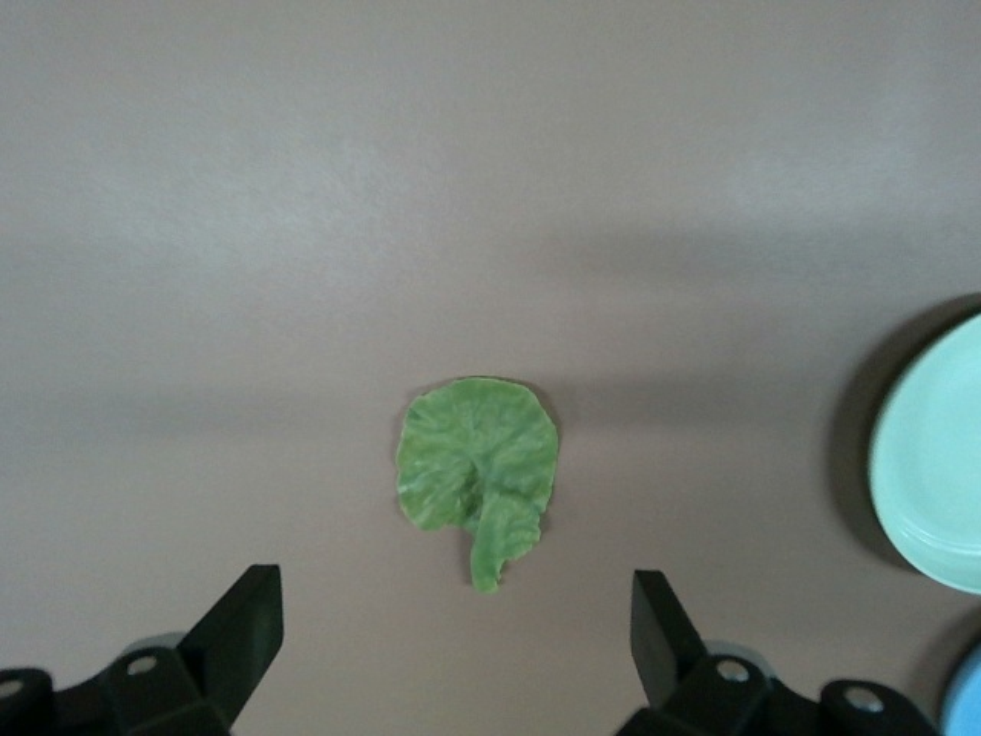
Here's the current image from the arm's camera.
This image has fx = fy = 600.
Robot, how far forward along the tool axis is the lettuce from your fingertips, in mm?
222 mm

